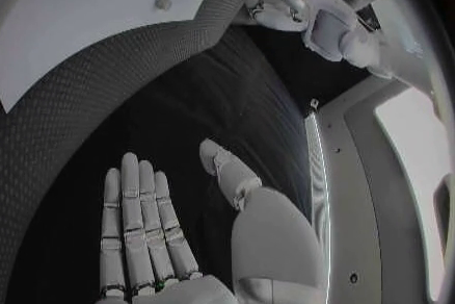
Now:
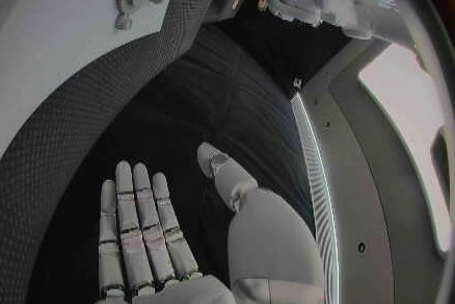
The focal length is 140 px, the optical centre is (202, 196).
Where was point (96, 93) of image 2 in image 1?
[123, 63]
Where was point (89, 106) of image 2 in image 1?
[115, 75]
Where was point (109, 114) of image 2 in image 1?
[131, 88]
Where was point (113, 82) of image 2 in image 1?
[140, 58]
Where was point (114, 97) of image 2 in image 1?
[139, 73]
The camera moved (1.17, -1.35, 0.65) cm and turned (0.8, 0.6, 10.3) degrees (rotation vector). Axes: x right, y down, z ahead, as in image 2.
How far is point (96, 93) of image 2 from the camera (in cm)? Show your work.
In image 1: (123, 63)
Lens distortion: too large to triangulate
Estimated depth ≈ 17.8 cm
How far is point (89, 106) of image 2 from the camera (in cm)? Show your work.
In image 1: (115, 75)
Lens distortion: too large to triangulate
Estimated depth ≈ 17.9 cm
